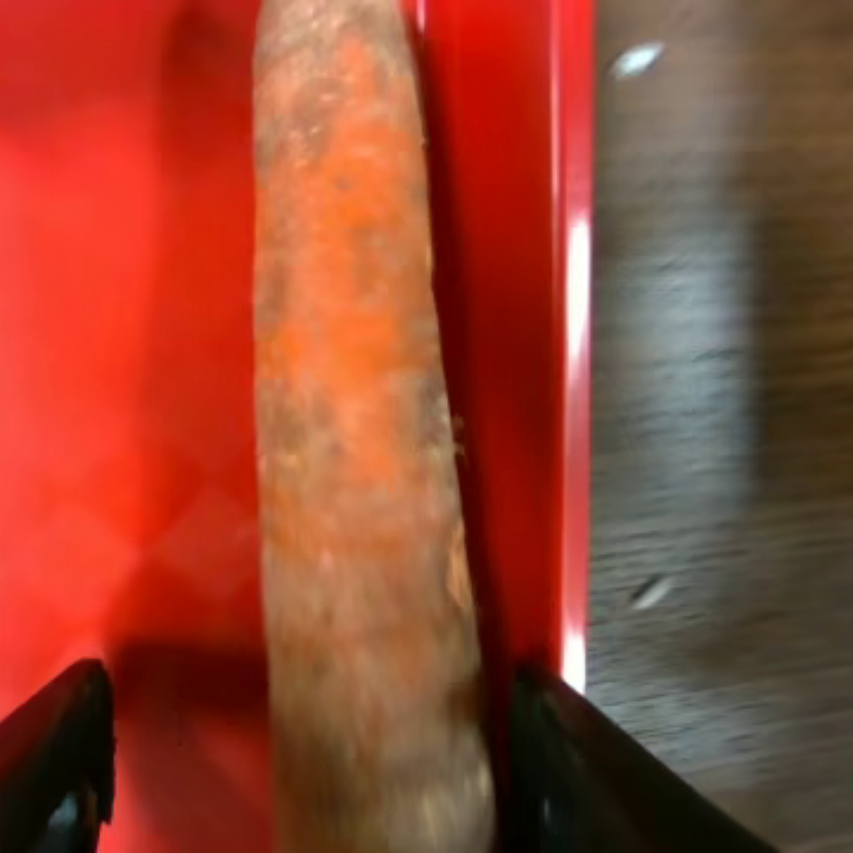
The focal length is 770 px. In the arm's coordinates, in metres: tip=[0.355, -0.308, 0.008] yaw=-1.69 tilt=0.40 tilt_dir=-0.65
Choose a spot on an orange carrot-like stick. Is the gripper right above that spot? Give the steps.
Orange carrot-like stick: pixel (385, 778)
Going straight down, the gripper lands at: (308, 701)
Offset right in the picture ≈ 0.005 m
Offset up in the picture ≈ -0.002 m
Picture right, in the arm's axes = (cos(yaw), sin(yaw)) = (cos(-1.69), sin(-1.69)) = (-0.119, -0.993)
Picture up, in the arm's axes = (-sin(yaw), cos(yaw)) = (0.993, -0.119)
Move = offset right · picture right + offset up · picture up = 0.005 · (-0.119, -0.993) + (-0.002) · (0.993, -0.119) = (-0.003, -0.005) m
Goal = tip + move = (0.355, -0.308) + (-0.003, -0.005) = (0.352, -0.313) m
Distance to move = √((-0.003)² + (-0.005)²) = 0.006 m
Lined up (within 0.02 m)? 0.006 < 0.02, so yes
